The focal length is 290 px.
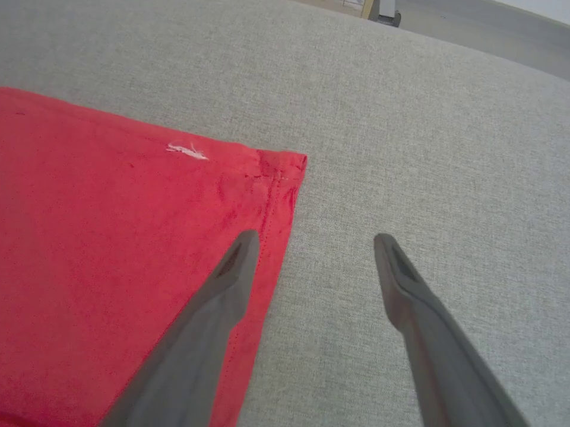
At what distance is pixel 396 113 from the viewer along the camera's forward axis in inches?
8.85

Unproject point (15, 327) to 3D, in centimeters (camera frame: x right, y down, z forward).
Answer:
(-14.0, 6.0, 15.6)

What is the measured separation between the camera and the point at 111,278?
165mm

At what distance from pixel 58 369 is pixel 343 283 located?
0.154 m

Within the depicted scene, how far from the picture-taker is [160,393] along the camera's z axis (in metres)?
0.057

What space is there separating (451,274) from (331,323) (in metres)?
0.084

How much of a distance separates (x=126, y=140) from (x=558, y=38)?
3.910 feet

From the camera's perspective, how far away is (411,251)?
0.182m

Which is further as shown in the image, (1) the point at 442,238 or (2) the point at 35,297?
(1) the point at 442,238

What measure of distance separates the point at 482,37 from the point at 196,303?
3.592 ft

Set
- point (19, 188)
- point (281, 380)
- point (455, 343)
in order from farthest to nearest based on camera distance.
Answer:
point (19, 188) → point (281, 380) → point (455, 343)

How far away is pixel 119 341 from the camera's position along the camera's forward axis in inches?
6.09

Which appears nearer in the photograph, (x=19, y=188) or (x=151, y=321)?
(x=151, y=321)

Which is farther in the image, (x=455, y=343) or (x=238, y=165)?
(x=238, y=165)

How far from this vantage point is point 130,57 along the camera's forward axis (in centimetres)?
22.7

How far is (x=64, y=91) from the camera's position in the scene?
21.1 cm

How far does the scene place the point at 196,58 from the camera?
23.2cm

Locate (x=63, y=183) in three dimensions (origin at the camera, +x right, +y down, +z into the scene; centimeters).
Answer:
(-13.4, -1.8, 18.4)

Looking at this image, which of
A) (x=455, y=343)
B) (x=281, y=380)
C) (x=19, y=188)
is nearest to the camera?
(x=455, y=343)

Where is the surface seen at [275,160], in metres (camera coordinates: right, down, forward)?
(-0.006, -0.035, 0.196)

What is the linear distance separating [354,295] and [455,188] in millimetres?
109

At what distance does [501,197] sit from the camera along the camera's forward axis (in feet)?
0.663

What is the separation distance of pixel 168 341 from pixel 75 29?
0.283 m
